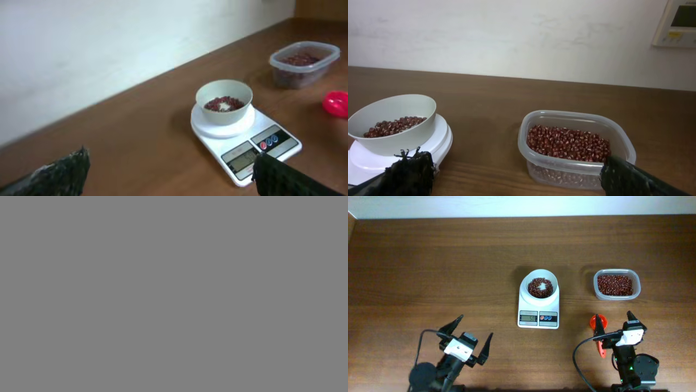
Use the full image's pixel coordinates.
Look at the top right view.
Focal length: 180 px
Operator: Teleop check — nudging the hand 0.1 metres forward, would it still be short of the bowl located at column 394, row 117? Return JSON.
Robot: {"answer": true}
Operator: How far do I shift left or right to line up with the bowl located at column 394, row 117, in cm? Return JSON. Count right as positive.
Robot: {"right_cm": -23.3}
